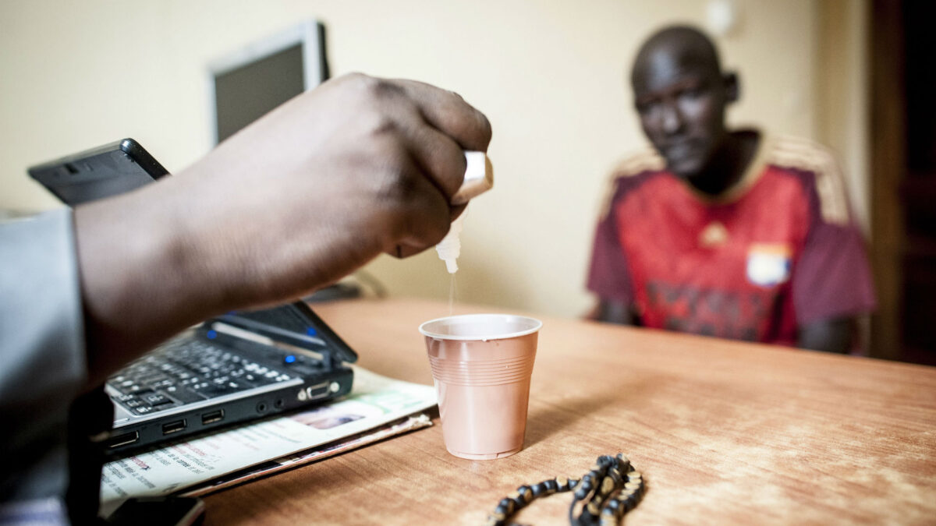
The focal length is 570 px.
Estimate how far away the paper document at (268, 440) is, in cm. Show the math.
Opposite edges: (101, 501), (432, 386)
Physical size ≈ 30.8 cm
Size in pixels = sqrt((432 - 101)^2 + (501 - 386)^2) = 350 px
Depth = focal length * physical size / size in pixels = 570 * 30.8 / 350 = 50.2 cm
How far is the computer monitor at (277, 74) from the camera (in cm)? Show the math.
Opposite edges: (212, 107), (327, 39)
Physical size ≈ 21.4 cm
Size in pixels = sqrt((327 - 212)^2 + (107 - 39)^2) = 134 px
Depth = focal length * physical size / size in pixels = 570 * 21.4 / 134 = 91.0 cm
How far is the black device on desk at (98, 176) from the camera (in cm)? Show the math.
Opposite edges: (27, 169), (168, 173)
Physical size ≈ 14.4 cm
Size in pixels = sqrt((168 - 27)^2 + (173 - 169)^2) = 141 px
Depth = focal length * physical size / size in pixels = 570 * 14.4 / 141 = 58.2 cm
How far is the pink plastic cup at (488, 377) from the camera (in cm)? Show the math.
Opposite edges: (480, 313), (480, 460)
Physical size ≈ 11.9 cm
Size in pixels = 460 - 313 = 147 px
Depth = focal length * physical size / size in pixels = 570 * 11.9 / 147 = 46.1 cm
